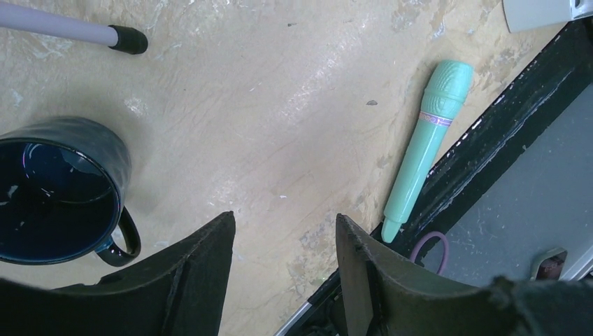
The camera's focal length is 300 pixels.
What's the approach distance from the fingertips to the blue-grey mug?
A. 0.7 inches B. 1.6 inches C. 2.4 inches D. 1.1 inches
-> B
